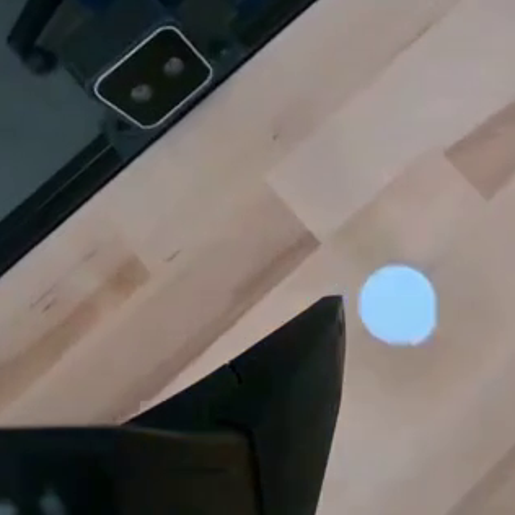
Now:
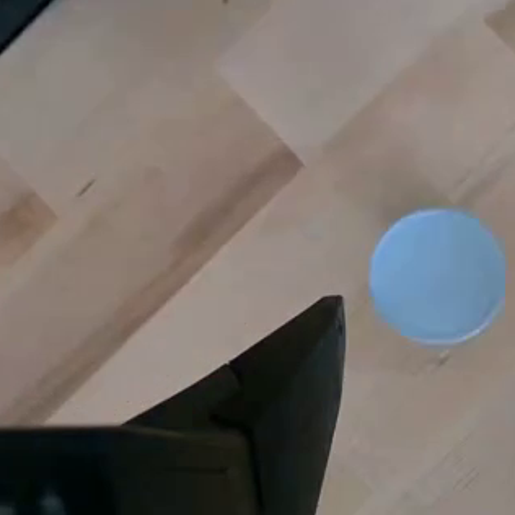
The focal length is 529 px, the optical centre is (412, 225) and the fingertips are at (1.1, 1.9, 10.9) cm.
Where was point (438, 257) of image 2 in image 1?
[405, 299]
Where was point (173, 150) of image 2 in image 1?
[233, 232]
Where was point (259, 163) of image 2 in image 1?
[290, 242]
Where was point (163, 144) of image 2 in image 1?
[227, 227]
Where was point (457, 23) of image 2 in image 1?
[424, 154]
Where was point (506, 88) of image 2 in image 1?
[455, 196]
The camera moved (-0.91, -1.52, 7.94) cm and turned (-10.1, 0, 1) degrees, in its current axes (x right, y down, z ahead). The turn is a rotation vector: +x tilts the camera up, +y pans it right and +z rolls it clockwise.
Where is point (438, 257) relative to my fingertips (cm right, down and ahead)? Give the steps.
Same point in image 1: (405, 299)
Lens distortion: small
With the camera's turn undone = (405, 299) rotated by (10.1, 0, -1) degrees = (406, 205)
Shift in y = 205 - 257 = -52 px
Pixels from centre = 205 - 225 = -20 px
Depth = (focal length * move down - pixels from centre * move ahead) / shift = (529 * (-1.52) - (-20) * 7.94) / (-52) = (-804.08 - (-158.8)) / (-52) = -645.28 / (-52) = 12.4 cm
Right of the camera = (x - centre x) * depth / focal length = (438 - 412) * 12.4 / 529 = 0.6 cm
Down from the camera = (y - centre y) * depth / focal length = (257 - 225) * 12.4 / 529 = 0.8 cm
Offset = (right, down, depth) - fingertips = (0.6, 0.8, 12.4) - (1.1, 1.9, 10.9) = (-0.5, -1.1, 1.5) cm
If I closed now, would that point be between the fingertips? no
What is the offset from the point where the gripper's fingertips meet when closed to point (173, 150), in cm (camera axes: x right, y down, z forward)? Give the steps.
Same point in image 1: (233, 232)
Lens distortion: small
With the camera's turn undone = (233, 232) rotated by (10.1, 0, -1) degrees = (230, 141)
Shift in x = 230 - 173 = 57 px
Pixels from centre = 230 - 412 = -182 px
Depth = (focal length * move right - pixels from centre * move ahead) / shift = (529 * (-0.91) - (-182) * 7.94) / 57 = (-481.39 - (-1445.08)) / 57 = 963.69 / 57 = 16.9 cm
Right of the camera = (x - centre x) * depth / focal length = (173 - 412) * 16.9 / 529 = -7.6 cm
Down from the camera = (y - centre y) * depth / focal length = (150 - 225) * 16.9 / 529 = -2.4 cm
Offset = (right, down, depth) - fingertips = (-7.6, -2.4, 16.9) - (1.1, 1.9, 10.9) = (-8.7, -4.3, 6.0) cm
If I closed now, would that point be between the fingertips? no
